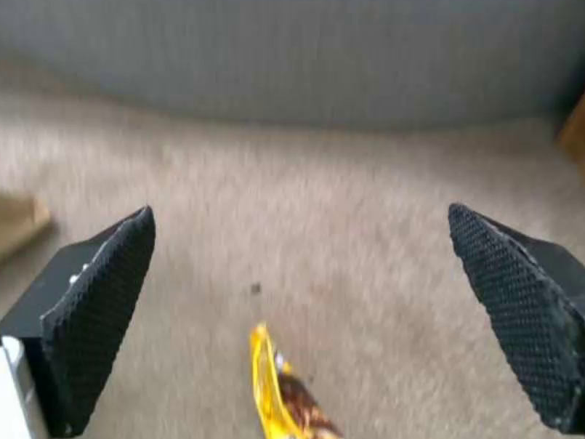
(1) does pixel column 261, row 285 sit further than 200 millimeters away from the lens
Solution: yes
(2) Pixel column 128, row 197 — depth?
Solution: 487 millimeters
(3) How much extra depth does pixel column 328, row 336 have over pixel column 46, row 333?
Solution: 354 millimeters
(4) What's the z-distance of pixel column 61, row 36 from the camera?
Solution: 515 millimeters
(5) What's the depth of pixel column 258, row 231 in this frame?
Solution: 480 millimeters
(6) Say whether pixel column 68, row 21 is located less than 200 millimeters from the camera that shot this.
Solution: no
(7) Judging from the image, how far is pixel column 68, row 21 from pixel column 258, row 231?
Solution: 359 millimeters
